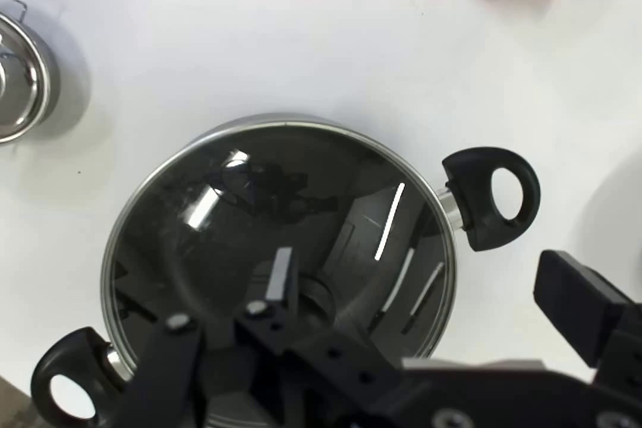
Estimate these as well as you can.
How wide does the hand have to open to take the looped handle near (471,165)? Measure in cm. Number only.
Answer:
5.6
